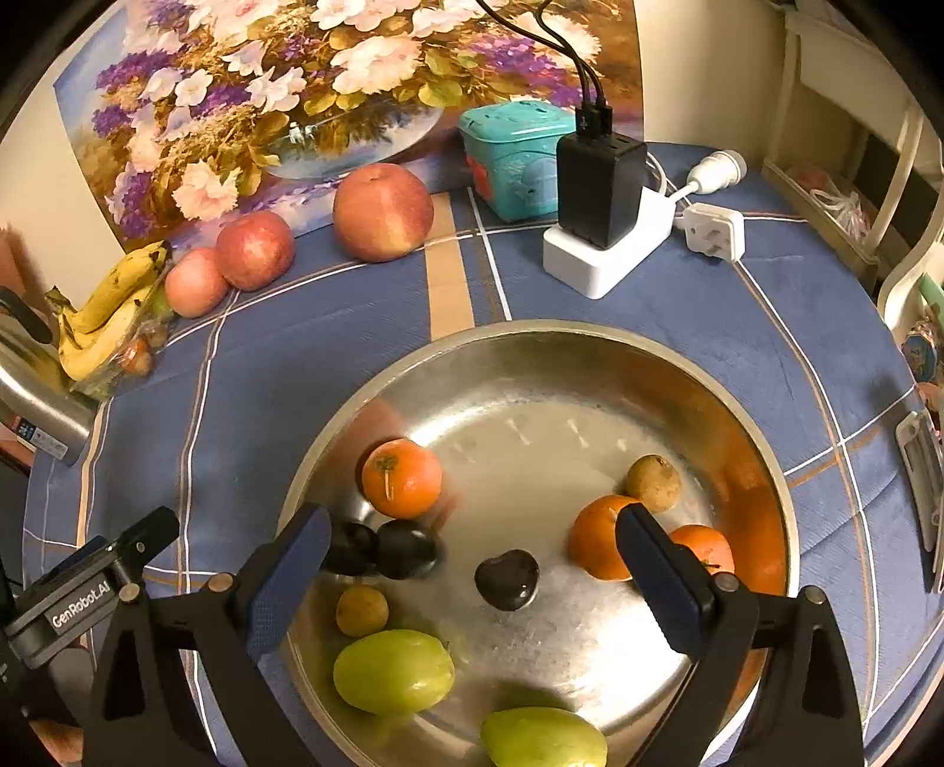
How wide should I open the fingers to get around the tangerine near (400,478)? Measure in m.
around 0.037 meters
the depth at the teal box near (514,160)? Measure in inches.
around 8.1 inches
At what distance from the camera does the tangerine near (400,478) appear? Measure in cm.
around 14.7 centimeters
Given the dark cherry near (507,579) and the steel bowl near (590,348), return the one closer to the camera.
the dark cherry
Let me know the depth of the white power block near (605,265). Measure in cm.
around 19.2 centimeters
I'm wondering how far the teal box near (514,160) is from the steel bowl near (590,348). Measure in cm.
around 15.0 centimeters
